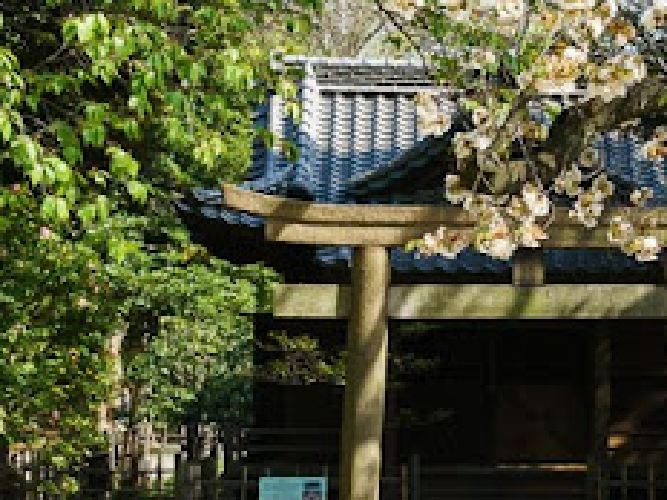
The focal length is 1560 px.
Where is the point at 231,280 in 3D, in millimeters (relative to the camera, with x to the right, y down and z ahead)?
(-951, 288, 15139)

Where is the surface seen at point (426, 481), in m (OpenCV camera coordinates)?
(1.15, 2.84, 19.20)

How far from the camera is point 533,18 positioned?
23.4 feet

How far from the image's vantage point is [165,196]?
14.9 m

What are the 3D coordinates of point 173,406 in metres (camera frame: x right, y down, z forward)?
(-2.05, 2.05, 20.88)

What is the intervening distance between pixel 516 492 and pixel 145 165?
7.57m

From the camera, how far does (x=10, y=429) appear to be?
41.0 feet

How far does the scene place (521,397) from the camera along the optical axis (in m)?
20.7

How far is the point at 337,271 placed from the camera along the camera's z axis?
56.2ft

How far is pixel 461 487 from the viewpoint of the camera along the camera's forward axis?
1899cm

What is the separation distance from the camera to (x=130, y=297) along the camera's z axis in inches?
549

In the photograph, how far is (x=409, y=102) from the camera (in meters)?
21.3

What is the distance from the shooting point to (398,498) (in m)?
18.0
